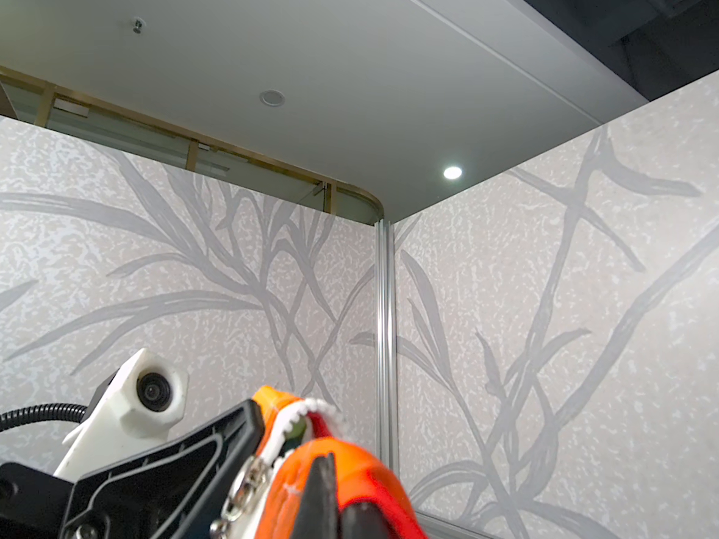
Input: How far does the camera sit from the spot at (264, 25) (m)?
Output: 1.74 meters.
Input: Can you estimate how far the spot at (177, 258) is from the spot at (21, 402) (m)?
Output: Straight line: 0.28 meters.
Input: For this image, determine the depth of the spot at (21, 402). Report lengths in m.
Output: Its depth is about 0.54 meters.
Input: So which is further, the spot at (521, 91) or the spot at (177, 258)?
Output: The spot at (521, 91) is farther.
